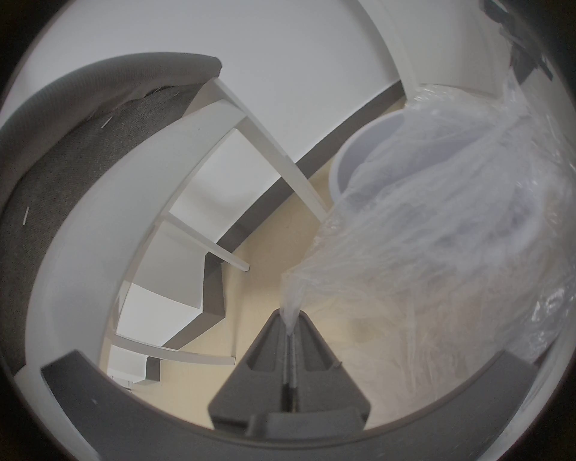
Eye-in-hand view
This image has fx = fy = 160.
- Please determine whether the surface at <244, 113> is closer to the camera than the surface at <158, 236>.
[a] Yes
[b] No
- [a]
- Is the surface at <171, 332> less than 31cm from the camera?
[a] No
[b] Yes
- [a]
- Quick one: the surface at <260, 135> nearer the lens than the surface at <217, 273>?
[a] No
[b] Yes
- [b]
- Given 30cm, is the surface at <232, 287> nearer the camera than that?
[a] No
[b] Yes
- [a]
